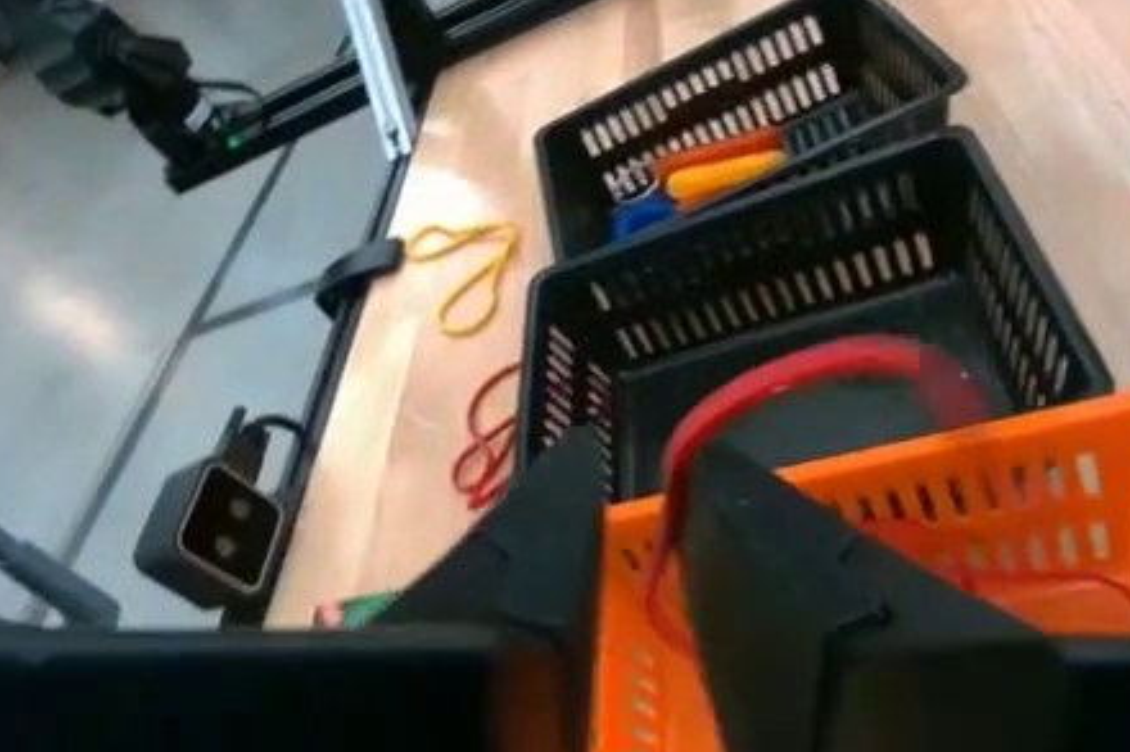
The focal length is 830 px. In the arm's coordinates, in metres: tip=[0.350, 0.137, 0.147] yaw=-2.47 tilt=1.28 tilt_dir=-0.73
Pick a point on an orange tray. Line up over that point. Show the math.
Orange tray: pixel (1090, 488)
Where the gripper would land: below the picture
Gap right in the picture ≈ 0.065 m
Gap up in the picture ≈ 0.048 m
Picture right, in the arm's axes = (cos(yaw), sin(yaw)) = (cos(-2.47), sin(-2.47)) = (-0.783, -0.622)
Picture up, in the arm's axes = (-sin(yaw), cos(yaw)) = (0.622, -0.783)
Move = gap right · picture right + gap up · picture up = 0.065 · (-0.783, -0.622) + 0.048 · (0.622, -0.783) = (-0.021, -0.078) m
Goal = tip + move = (0.350, 0.137) + (-0.021, -0.078) = (0.329, 0.059) m
Length of the move = √((-0.021)² + (-0.078)²) = 0.081 m
Lined up before moving (within 0.02 m)? 0.081 ≥ 0.02, so no
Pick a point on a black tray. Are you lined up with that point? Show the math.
Black tray: pixel (825, 68)
Where the gripper would land: below the picture
Gap right in the picture ≈ 0.064 m
Gap up in the picture ≈ 0.290 m
Picture right, in the arm's axes = (cos(yaw), sin(yaw)) = (cos(-2.47), sin(-2.47)) = (-0.783, -0.622)
Picture up, in the arm's axes = (-sin(yaw), cos(yaw)) = (0.622, -0.783)
Move = gap right · picture right + gap up · picture up = 0.064 · (-0.783, -0.622) + 0.290 · (0.622, -0.783) = (0.130, -0.267) m
Goal = tip + move = (0.350, 0.137) + (0.130, -0.267) = (0.480, -0.130) m
Length of the move = √(0.130² + (-0.267)²) = 0.297 m
Lined up (within 0.02 m)? 0.297 ≥ 0.02, so no
